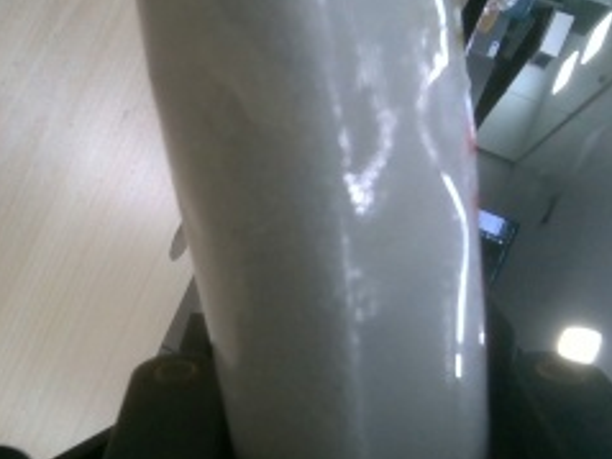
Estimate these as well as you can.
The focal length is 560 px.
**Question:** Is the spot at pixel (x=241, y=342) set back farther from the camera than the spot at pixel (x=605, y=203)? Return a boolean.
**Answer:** False

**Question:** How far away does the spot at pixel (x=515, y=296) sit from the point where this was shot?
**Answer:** About 398 cm.

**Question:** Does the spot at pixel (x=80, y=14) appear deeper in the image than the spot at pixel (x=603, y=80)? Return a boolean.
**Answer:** False

